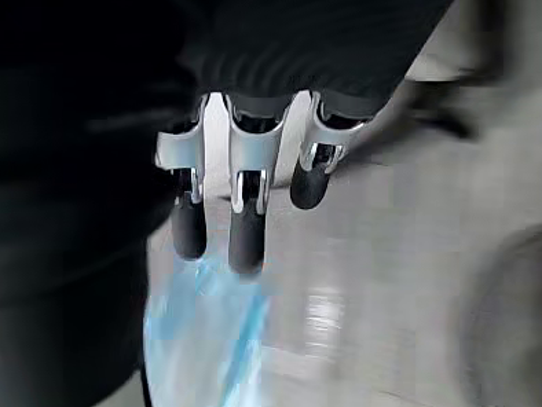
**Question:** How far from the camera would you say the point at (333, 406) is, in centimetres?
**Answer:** 91.3 cm

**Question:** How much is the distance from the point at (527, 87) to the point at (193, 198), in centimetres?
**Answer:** 68.6 cm

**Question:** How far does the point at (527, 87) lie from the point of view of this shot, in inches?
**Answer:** 26.6 in

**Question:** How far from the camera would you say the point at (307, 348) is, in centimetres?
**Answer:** 101.9 cm

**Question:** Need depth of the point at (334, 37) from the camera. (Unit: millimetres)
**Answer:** 72 mm

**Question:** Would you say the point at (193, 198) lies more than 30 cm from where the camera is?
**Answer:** no

